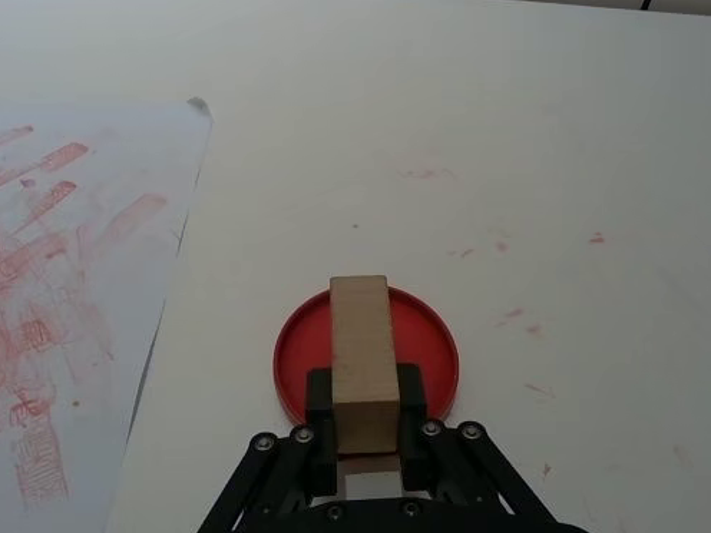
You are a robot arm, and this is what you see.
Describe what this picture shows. A black gripper holds a rectangular wooden block over a round red dish or lid on a white surface with reddish smudges, beside a sheet of paper covered in red marks.
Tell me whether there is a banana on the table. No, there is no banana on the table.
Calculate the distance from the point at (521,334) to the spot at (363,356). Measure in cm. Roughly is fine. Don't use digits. Nine centimetres
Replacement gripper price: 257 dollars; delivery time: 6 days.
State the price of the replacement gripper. 257 dollars
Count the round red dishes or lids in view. Just one
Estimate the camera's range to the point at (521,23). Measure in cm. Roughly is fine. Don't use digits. Thirty-five centimetres
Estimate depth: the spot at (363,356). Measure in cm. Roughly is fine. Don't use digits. Seventeen centimetres
